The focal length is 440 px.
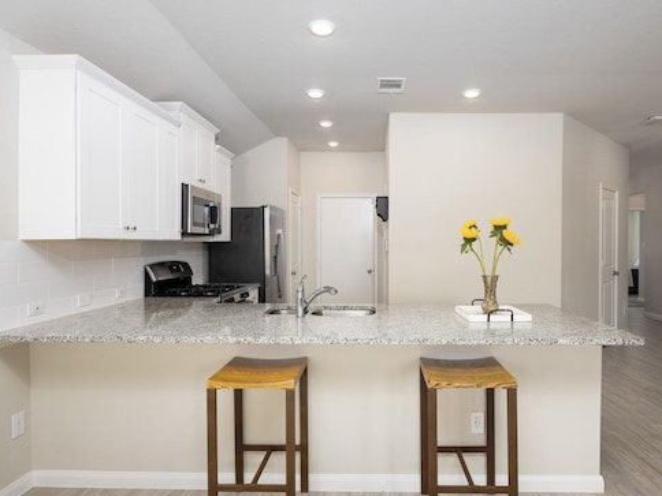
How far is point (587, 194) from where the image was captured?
4401mm

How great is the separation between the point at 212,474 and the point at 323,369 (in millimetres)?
696

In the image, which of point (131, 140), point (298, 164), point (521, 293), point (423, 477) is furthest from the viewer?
point (298, 164)

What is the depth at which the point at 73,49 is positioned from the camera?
2484 mm

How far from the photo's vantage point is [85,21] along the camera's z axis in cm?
226

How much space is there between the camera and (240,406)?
2.28m

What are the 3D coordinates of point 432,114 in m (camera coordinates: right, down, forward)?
(0.95, -1.24, 3.99)

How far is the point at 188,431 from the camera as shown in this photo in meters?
2.39

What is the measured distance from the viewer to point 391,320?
217cm

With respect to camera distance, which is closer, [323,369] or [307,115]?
[323,369]

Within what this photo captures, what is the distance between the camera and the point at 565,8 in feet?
7.09

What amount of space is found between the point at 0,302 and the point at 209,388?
1143 millimetres

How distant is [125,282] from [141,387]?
1089 millimetres

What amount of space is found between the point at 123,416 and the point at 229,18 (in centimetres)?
218

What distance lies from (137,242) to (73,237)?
121 cm

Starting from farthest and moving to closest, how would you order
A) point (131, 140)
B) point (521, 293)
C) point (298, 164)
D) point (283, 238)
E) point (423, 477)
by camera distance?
1. point (298, 164)
2. point (283, 238)
3. point (521, 293)
4. point (131, 140)
5. point (423, 477)

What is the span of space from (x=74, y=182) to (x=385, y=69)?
2.00m

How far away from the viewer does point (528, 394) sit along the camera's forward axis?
222cm

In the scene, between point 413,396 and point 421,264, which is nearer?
point 413,396

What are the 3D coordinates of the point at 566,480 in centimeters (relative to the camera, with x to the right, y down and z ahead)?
(123, 121, 219)

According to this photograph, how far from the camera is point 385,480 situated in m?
2.28

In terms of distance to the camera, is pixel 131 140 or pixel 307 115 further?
pixel 307 115

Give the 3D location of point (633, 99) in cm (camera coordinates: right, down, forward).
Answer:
(256, -126, 351)
